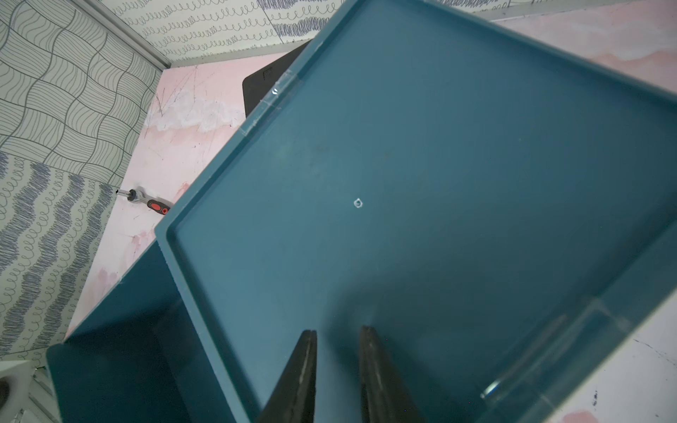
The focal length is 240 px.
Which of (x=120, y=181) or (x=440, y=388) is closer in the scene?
(x=440, y=388)

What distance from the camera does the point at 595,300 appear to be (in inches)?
3.09

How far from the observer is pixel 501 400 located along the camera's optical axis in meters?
0.080

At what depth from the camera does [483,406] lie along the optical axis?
0.082 metres

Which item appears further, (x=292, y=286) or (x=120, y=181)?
(x=120, y=181)

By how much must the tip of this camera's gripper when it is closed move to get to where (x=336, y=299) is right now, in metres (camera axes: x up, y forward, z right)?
(0.012, 0.012, 0.000)

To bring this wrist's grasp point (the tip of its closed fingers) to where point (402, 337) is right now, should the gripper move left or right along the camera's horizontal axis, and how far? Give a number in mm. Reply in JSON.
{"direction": "right", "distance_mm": 26}

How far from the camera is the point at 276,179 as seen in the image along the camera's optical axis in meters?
0.136

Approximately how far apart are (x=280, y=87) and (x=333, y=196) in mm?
74

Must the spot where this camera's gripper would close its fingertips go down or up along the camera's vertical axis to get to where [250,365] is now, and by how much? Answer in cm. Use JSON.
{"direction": "down", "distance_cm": 1.8}

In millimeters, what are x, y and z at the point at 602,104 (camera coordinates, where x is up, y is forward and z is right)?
(38, 93, 105)

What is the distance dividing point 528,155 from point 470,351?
3.02 inches

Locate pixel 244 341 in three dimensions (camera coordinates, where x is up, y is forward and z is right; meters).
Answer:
(-0.060, 0.115, -0.044)

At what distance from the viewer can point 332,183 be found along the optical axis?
0.125 metres

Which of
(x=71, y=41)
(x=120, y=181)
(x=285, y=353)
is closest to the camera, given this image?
(x=285, y=353)

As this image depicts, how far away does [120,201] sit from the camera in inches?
21.64

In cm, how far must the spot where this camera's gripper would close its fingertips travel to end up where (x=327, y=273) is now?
2.8

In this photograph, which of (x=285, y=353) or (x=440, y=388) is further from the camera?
(x=285, y=353)

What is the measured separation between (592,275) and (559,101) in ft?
0.215

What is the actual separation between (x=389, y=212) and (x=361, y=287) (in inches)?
1.36

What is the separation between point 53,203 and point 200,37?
0.460 meters

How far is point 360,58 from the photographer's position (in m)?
0.137

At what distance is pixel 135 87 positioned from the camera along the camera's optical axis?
61.0 centimetres

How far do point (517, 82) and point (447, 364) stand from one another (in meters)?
0.116

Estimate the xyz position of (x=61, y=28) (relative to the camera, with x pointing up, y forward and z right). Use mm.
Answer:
(342, 482, -559)

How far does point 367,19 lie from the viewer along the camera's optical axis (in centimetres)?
14.1

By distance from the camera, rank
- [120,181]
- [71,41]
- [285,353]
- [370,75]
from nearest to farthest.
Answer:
[285,353]
[370,75]
[71,41]
[120,181]
